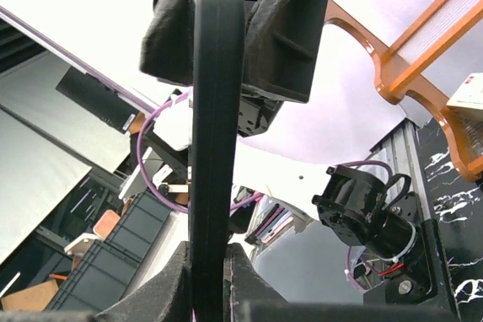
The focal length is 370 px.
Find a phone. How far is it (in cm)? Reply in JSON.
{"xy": [216, 101], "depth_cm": 9.1}
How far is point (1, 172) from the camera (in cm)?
269.8
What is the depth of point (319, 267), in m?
0.696
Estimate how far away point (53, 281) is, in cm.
249.5
